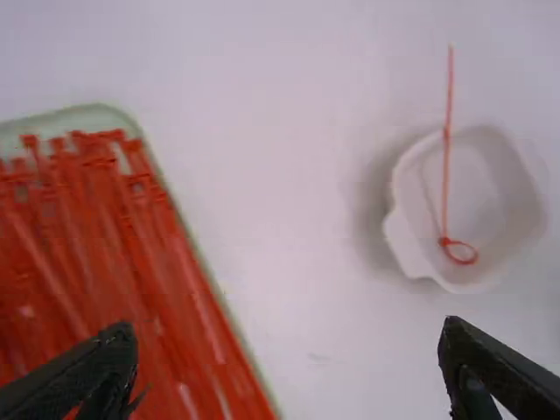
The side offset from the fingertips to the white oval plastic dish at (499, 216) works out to 24 centimeters right.
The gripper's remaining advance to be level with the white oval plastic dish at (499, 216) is 28 centimeters.
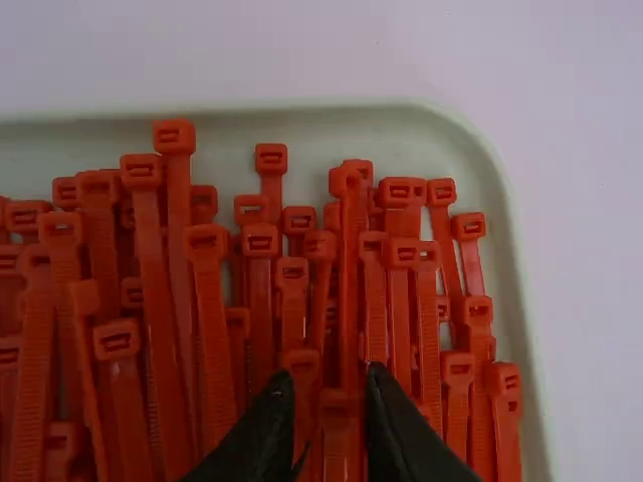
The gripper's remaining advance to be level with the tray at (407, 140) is 6 centimeters.
